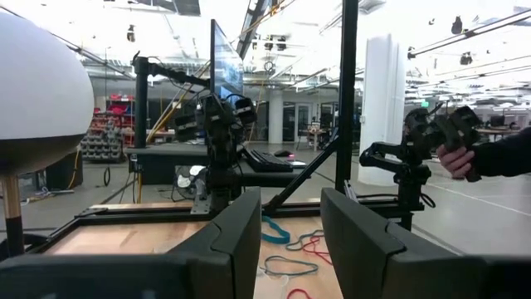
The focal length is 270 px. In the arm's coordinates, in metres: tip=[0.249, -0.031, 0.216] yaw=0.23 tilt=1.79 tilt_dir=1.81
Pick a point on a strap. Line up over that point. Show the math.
Strap: at (277, 240)
Going straight down, the gripper lands: below the image
Error right in the image ≈ 0.013 m
Error up in the image ≈ 0.348 m
Image right, in the arm's axes = (cos(yaw), sin(yaw)) = (cos(0.23), sin(0.23)) = (0.974, 0.228)
Image up, in the arm's axes = (-sin(yaw), cos(yaw)) = (-0.228, 0.974)
Move = error right · image right + error up · image up = 0.013 · (0.974, 0.228) + 0.348 · (-0.228, 0.974) = (-0.067, 0.342) m
Goal = tip + move = (0.249, -0.031) + (-0.067, 0.342) = (0.182, 0.311) m
Length of the move = √((-0.067)² + 0.342²) = 0.349 m
Lined up before the move (within 0.02 m)? 0.349 ≥ 0.02, so no
